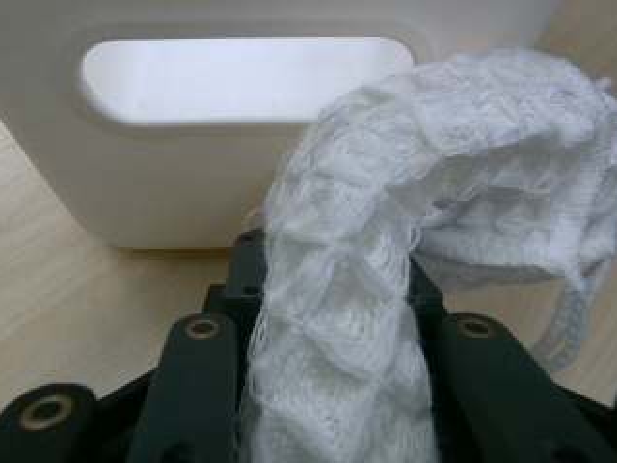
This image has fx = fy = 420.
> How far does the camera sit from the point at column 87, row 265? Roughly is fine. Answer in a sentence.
The distance from the camera to the point at column 87, row 265 comes out to 186 mm.
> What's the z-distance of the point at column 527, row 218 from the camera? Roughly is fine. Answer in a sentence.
From where the picture was taken, the point at column 527, row 218 is about 99 mm away.
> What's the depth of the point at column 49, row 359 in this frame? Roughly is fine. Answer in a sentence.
The point at column 49, row 359 has a depth from the camera of 162 mm.
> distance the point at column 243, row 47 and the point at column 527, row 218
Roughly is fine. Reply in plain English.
Straight-line distance, the point at column 243, row 47 to the point at column 527, row 218: 222 mm.
